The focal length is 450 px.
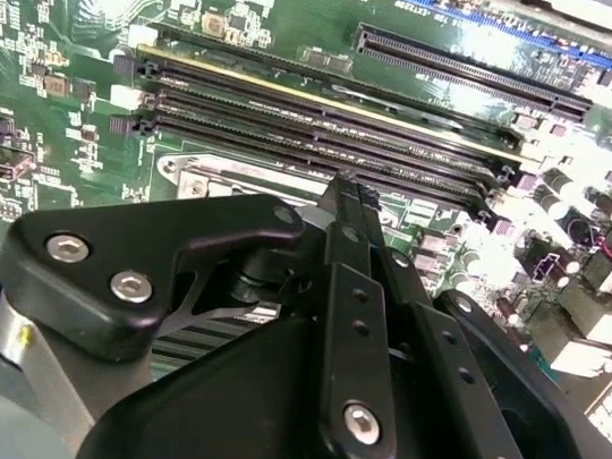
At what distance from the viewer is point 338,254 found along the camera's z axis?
4.17 inches

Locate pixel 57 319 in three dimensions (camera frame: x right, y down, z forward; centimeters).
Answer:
(-3.8, 1.4, 6.9)

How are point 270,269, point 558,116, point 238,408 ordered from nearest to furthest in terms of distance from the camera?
1. point 238,408
2. point 270,269
3. point 558,116

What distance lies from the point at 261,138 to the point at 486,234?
10.7cm

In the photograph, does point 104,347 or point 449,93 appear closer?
point 104,347

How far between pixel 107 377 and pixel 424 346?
0.057 meters

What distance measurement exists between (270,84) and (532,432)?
0.366 feet

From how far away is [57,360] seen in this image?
0.220 feet

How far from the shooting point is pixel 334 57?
0.532ft

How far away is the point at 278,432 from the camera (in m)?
0.064

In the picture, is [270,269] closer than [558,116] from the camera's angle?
Yes

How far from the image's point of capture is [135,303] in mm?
69

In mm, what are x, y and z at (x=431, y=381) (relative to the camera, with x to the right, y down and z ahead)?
(23, 28, 81)

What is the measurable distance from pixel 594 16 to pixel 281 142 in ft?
0.364

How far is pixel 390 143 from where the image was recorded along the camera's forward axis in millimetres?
177

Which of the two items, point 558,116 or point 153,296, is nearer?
point 153,296

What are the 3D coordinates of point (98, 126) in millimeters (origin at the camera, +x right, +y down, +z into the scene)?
(-81, -40, 176)

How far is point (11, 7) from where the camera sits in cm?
15.5

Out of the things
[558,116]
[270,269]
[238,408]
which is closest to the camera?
[238,408]

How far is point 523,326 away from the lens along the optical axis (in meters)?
0.225

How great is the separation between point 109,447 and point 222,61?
0.434 feet

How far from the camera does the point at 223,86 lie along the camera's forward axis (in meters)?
0.163
